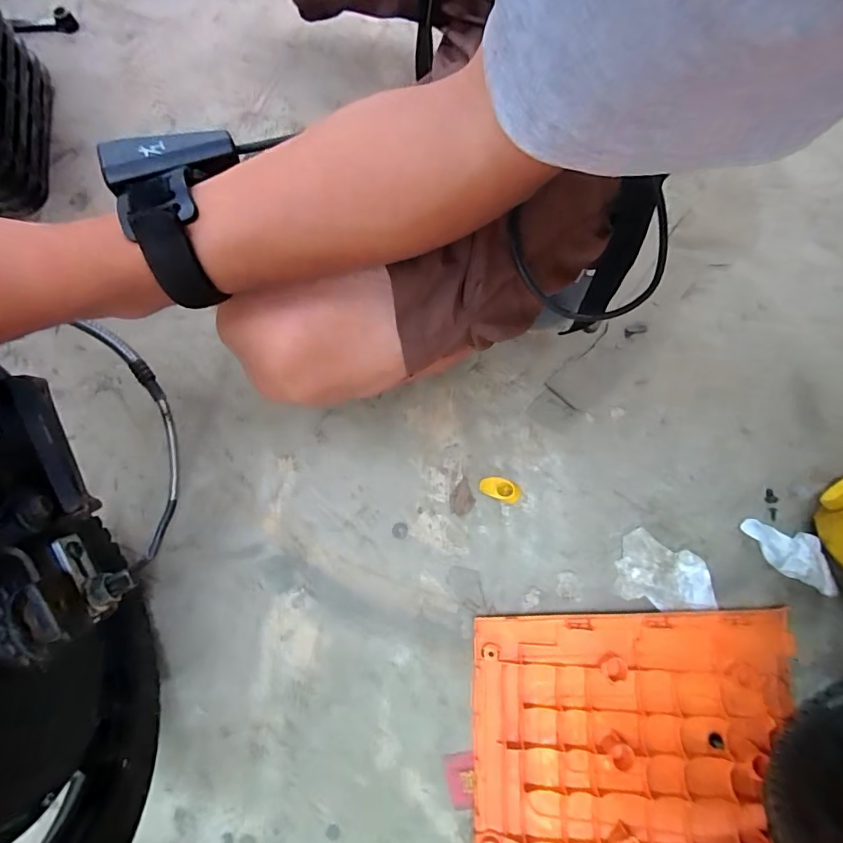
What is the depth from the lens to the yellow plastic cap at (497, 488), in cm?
51.8
